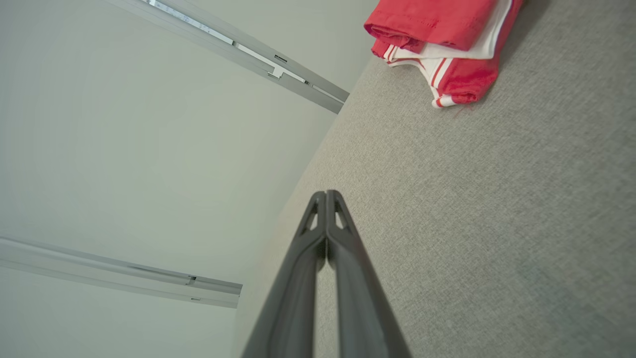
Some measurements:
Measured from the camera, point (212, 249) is 105.9 centimeters away.
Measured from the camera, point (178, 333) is 90.1 centimeters away.
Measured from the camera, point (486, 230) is 15.1 centimeters away.
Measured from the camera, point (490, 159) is 16.2 centimeters away.
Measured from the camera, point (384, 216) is 23.0 centimeters away.
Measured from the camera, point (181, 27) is 59.6 centimeters away.
